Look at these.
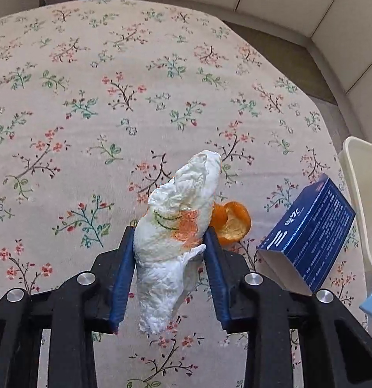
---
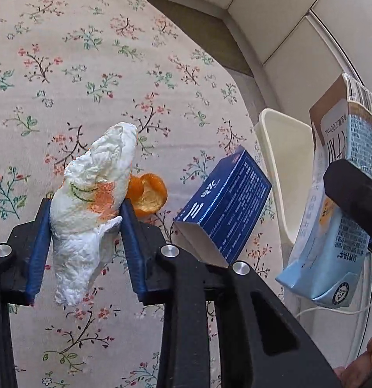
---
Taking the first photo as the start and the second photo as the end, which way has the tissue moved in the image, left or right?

left

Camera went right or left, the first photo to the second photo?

right

